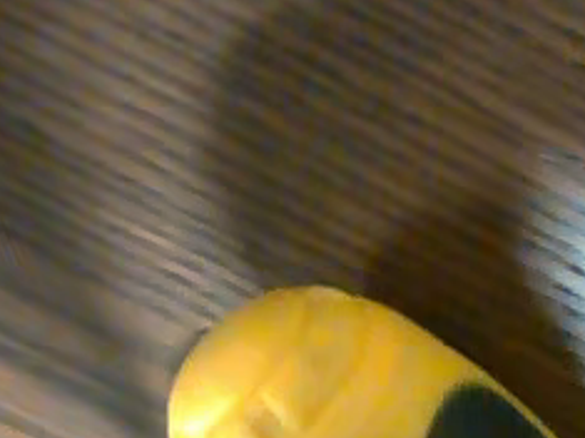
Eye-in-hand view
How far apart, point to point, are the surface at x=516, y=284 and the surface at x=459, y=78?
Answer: 23 mm
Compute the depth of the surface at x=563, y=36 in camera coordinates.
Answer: 70 mm
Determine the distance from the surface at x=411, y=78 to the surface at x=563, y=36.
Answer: 14 mm
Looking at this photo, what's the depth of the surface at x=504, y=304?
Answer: 83 mm
